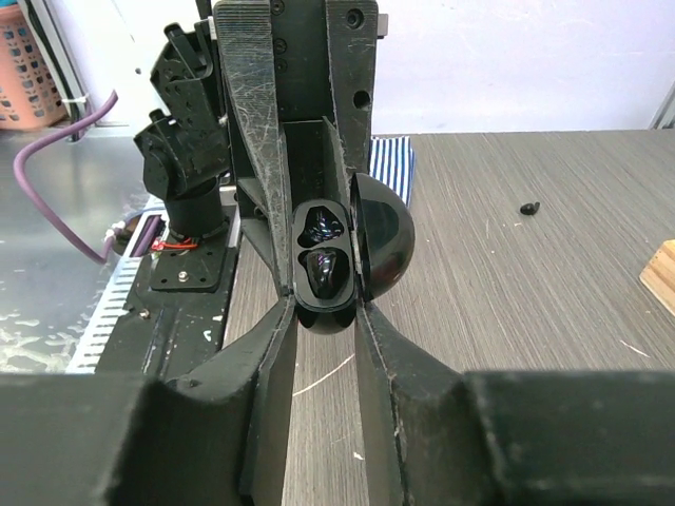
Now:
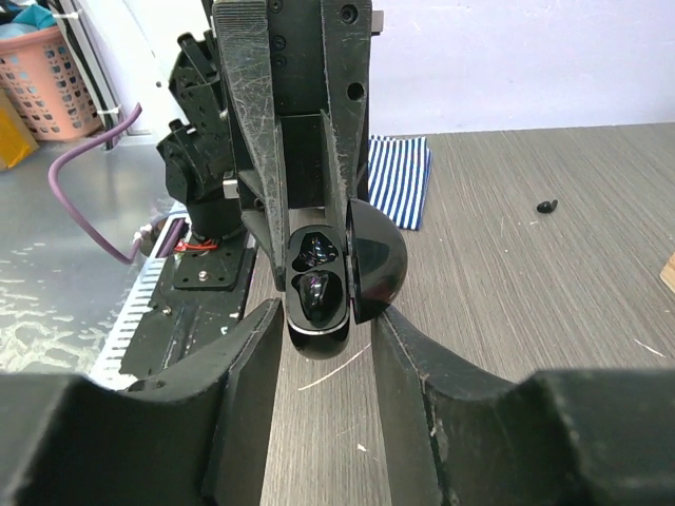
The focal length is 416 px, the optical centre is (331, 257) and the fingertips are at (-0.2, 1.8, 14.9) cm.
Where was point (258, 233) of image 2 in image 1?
[259, 244]
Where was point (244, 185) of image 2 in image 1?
[243, 193]
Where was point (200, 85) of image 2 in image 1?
[188, 80]
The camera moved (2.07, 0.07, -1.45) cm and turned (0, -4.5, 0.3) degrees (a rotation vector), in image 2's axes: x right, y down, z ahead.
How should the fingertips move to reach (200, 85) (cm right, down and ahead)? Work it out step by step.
Match in image 1: (188, 80)
Lens distortion: small
With the camera's turn undone = (188, 80) rotated by (0, 4.5, -0.3) degrees = (223, 85)
Shift in x = 223 - 200 = 23 px
Pixels from centre = 223 - 331 = -108 px
Depth = (focal length × move right - pixels from centre × move ahead) / shift = (416 × 2.07 - (-108) × (-1.45)) / 23 = (861.12 - 156.6) / 23 = 704.52 / 23 = 30.6 cm
Right of the camera ≈ -9.7 cm
Down from the camera ≈ -12.8 cm
From the fingertips = (right, down, depth) - fingertips = (-9.7, -12.8, 30.6) - (-0.2, 1.8, 14.9) = (-9.5, -14.6, 15.7) cm
Is that point where the fingertips would close? no
